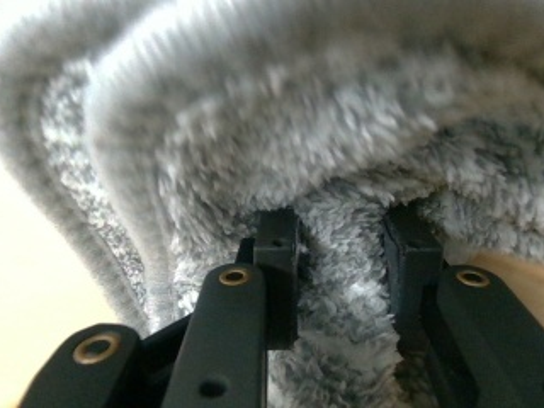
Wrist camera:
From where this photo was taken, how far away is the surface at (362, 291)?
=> 8.1 centimeters
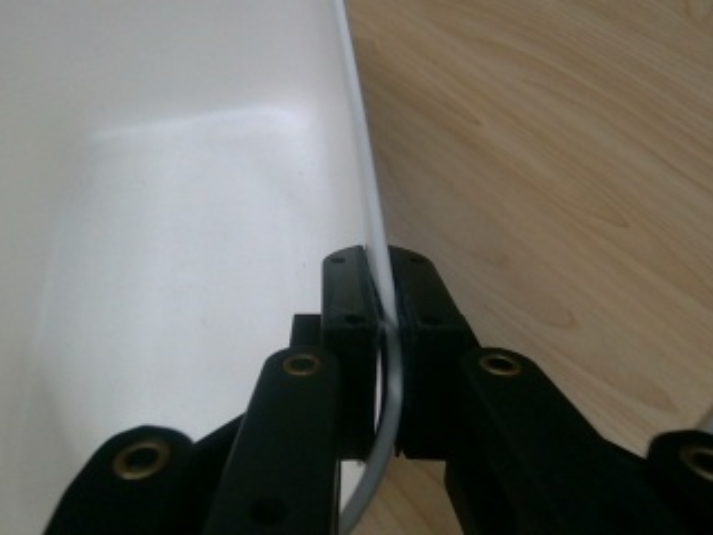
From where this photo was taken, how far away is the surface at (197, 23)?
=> 24.0 centimeters
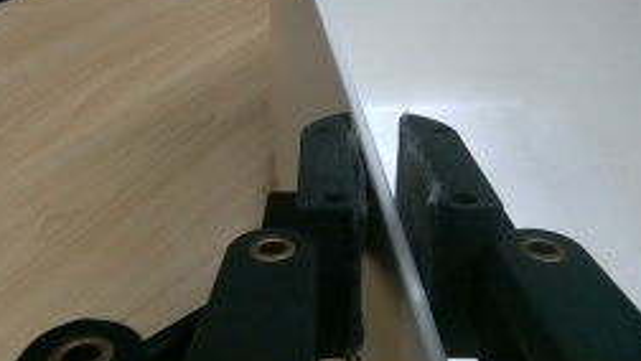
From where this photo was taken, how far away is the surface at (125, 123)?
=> 30.2 centimeters
